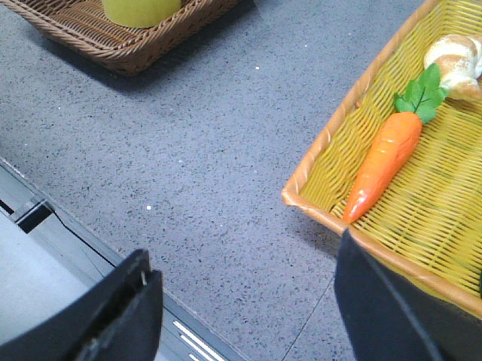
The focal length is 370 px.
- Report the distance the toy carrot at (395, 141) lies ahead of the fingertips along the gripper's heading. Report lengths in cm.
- 24.9 centimetres.
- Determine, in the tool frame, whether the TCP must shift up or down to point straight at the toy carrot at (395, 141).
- Down.
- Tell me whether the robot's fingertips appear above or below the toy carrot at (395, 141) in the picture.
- Below.
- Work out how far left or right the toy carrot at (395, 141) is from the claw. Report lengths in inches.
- Right: 5.8 inches.
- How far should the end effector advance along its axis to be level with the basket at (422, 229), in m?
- 0.204 metres.
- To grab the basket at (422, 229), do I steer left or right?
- Right.
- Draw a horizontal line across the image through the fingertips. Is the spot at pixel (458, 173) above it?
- Yes.
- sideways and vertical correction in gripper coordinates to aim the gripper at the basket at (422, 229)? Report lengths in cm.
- Right: 16.3 centimetres; down: 9.8 centimetres.
